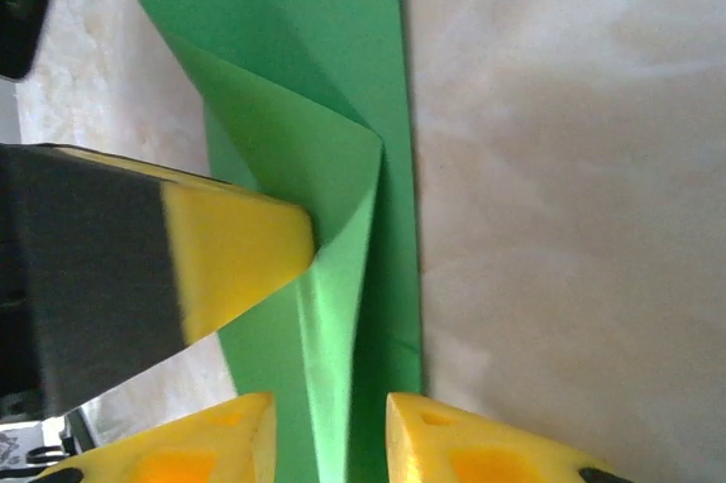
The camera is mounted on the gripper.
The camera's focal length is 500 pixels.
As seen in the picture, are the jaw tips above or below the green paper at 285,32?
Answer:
below
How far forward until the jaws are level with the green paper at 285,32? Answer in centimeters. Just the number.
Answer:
7.1
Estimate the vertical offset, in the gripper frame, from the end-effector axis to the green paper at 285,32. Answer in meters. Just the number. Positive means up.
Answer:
0.063
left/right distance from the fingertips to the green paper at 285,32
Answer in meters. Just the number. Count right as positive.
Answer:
-0.012
